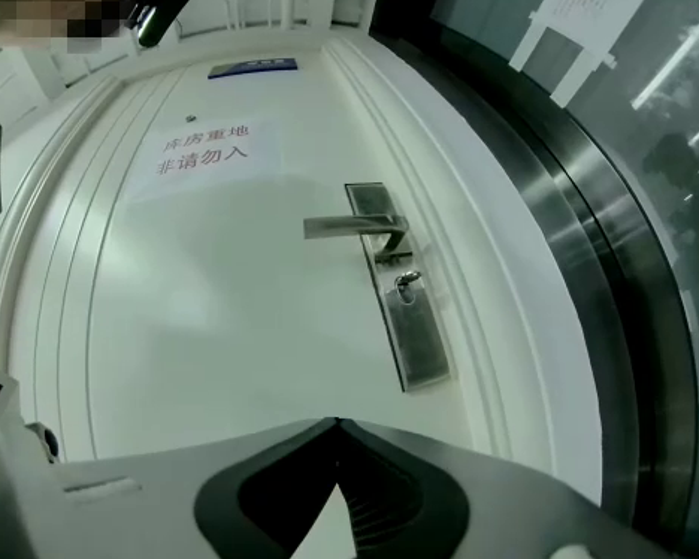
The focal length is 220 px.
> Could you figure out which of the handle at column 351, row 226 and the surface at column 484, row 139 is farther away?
The surface at column 484, row 139.
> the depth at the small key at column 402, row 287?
About 30 centimeters.
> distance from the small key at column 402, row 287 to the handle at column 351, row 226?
About 11 centimeters.
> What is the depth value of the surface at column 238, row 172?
About 37 centimeters.
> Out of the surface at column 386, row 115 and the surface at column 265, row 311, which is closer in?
The surface at column 265, row 311.
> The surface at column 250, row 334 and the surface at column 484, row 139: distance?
About 69 centimeters.
